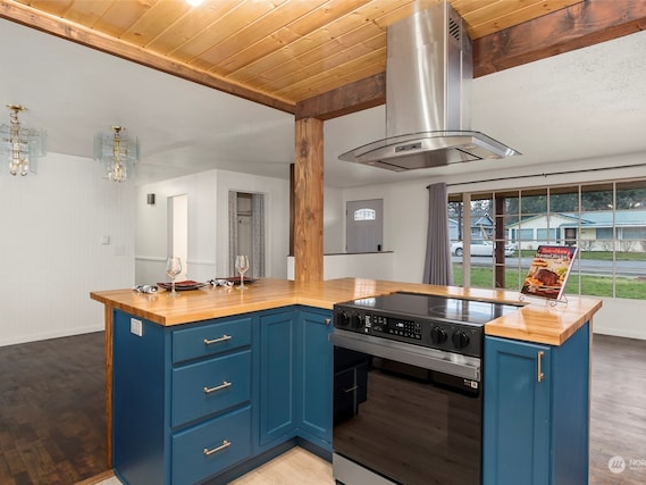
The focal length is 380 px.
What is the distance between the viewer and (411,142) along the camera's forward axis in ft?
6.45

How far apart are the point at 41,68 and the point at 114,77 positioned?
0.41 metres

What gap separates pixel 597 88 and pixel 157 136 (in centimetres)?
407

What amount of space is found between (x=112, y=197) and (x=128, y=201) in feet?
0.70

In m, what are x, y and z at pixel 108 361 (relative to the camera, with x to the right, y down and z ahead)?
(-1.16, 0.64, 2.08)

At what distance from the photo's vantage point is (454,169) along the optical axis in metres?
5.87

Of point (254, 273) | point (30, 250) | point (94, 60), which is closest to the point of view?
point (94, 60)

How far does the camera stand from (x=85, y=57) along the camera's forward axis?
233cm

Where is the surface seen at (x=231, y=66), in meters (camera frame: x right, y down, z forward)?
(-0.60, -1.16, 2.52)

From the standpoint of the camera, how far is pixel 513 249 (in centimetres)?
582

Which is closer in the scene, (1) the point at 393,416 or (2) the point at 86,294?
(1) the point at 393,416

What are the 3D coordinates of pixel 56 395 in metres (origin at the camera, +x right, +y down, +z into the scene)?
(-2.10, 1.21, 3.05)

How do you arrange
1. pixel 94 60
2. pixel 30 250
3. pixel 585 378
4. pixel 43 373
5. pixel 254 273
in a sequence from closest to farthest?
pixel 585 378, pixel 94 60, pixel 43 373, pixel 30 250, pixel 254 273

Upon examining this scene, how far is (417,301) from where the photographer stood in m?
2.03

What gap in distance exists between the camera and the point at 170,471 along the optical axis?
1667mm

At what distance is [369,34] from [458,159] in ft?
2.82

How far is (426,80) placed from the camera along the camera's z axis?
2.00m

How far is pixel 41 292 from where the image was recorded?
4.74 m

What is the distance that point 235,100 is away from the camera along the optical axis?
3.11m

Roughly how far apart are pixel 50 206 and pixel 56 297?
3.72 ft

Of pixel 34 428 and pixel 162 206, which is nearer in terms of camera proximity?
pixel 34 428

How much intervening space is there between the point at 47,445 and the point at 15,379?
1505 mm

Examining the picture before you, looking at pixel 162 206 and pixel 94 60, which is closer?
pixel 94 60
